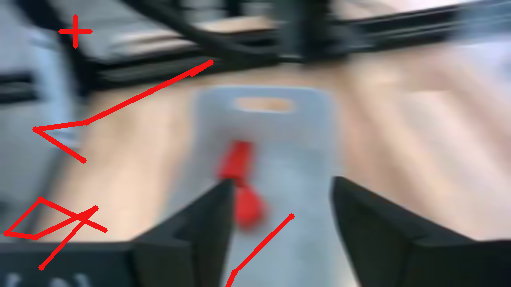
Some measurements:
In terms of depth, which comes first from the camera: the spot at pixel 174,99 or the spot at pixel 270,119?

spot at pixel 270,119

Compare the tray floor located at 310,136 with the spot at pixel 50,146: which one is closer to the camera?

tray floor located at 310,136

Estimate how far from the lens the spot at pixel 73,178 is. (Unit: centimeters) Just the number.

29.6

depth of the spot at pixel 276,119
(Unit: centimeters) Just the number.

27.1

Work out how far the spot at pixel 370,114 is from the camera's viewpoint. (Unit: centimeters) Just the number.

31.2

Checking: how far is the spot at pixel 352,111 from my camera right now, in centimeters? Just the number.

31.7

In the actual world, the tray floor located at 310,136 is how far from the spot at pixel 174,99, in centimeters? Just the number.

20.4

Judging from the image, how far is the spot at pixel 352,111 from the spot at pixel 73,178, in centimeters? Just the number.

34.1

